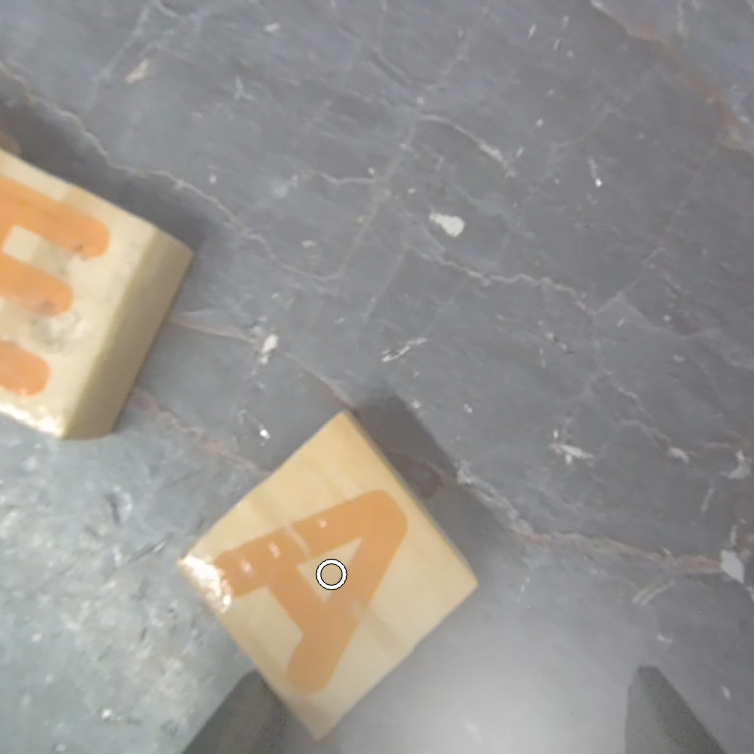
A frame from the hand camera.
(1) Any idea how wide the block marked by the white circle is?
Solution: 3.0 cm.
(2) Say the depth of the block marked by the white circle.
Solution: 8.9 cm.
